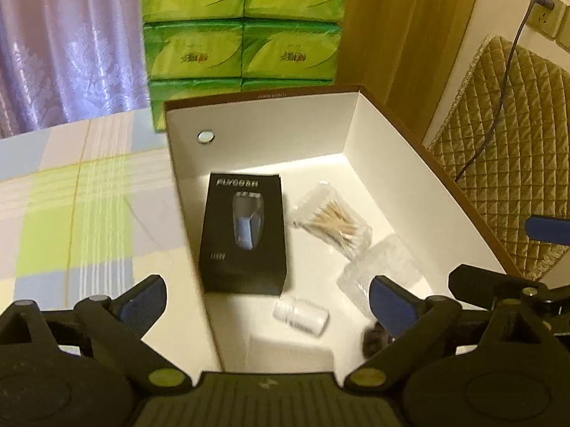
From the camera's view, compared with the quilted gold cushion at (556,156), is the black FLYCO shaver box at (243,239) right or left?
left
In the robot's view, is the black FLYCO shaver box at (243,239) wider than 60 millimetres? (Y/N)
Y
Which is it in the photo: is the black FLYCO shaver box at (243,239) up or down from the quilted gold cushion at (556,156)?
down
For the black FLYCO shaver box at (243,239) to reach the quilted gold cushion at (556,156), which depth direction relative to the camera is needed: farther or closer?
farther
